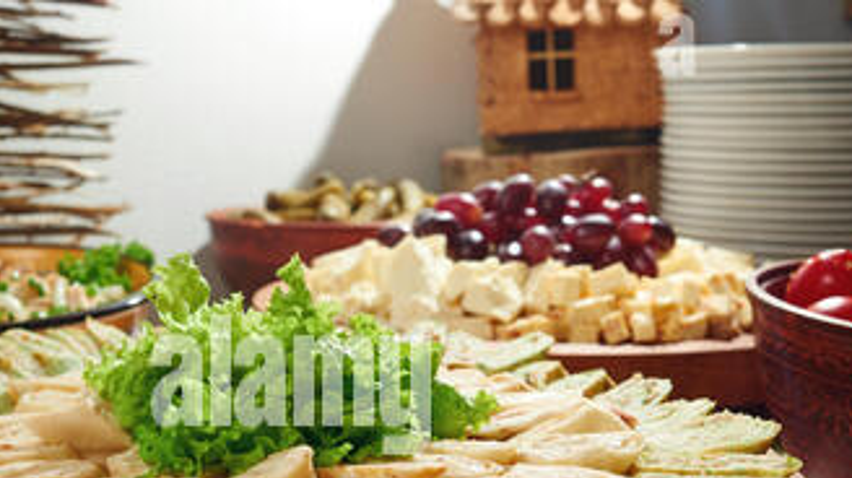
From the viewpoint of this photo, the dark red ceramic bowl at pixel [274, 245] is 130.8cm away.
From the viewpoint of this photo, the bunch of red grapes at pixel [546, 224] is 114.3cm away.
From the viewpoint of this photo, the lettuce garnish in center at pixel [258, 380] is 76.1cm away.
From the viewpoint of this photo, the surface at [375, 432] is 77.1cm away.
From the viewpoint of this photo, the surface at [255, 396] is 75.9cm away.
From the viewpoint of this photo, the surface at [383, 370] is 78.5cm away.
